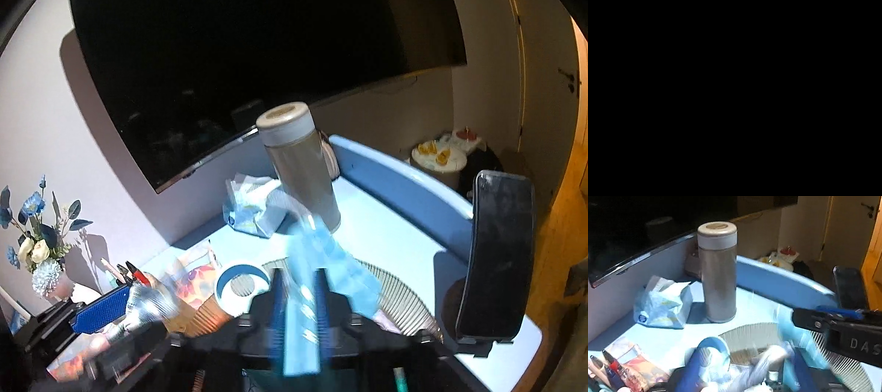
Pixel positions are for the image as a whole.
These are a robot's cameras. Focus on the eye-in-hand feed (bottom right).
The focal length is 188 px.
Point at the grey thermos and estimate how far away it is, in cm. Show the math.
Location: (717, 271)
Edges: (700, 271), (735, 271)
Span in pixels = 735 - 700 = 35 px
Real span: about 6.6 cm
Distance = focal length * real span / span in pixels = 188 * 6.6 / 35 = 35.5 cm
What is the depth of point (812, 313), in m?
0.16
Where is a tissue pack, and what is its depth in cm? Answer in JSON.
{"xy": [661, 302], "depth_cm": 36.2}
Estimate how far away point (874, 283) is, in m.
2.09
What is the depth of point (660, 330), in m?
0.38
